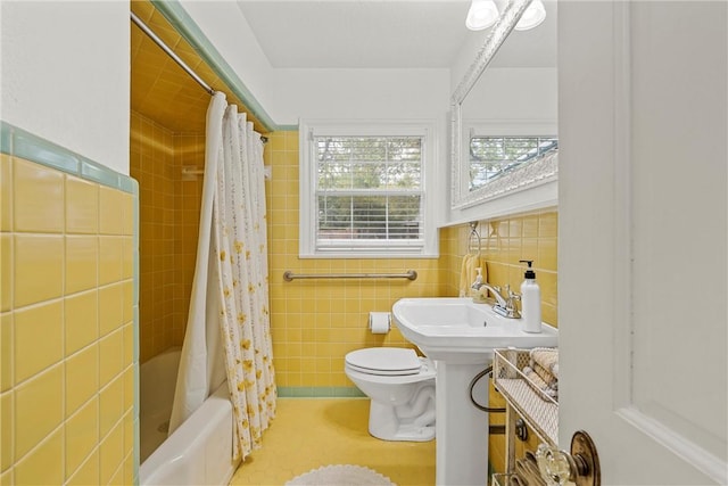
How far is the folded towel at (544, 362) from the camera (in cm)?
91.6
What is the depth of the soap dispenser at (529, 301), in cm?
120.5
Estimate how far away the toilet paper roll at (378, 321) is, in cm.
243.0
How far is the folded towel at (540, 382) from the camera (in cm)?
88.2
